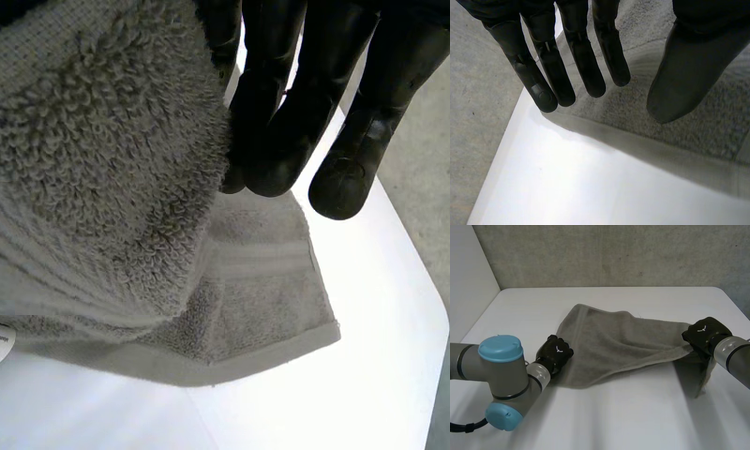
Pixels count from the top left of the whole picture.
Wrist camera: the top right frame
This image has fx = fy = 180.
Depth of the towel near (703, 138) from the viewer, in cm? approx. 10.9 cm
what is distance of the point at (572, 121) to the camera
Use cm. approx. 25.1 cm
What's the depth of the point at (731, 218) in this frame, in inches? approx. 3.4 in
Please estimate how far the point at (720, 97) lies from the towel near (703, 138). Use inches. approx. 1.1 in
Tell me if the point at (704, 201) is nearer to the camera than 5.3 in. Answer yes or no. yes
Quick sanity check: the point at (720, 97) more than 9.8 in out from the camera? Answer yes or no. no
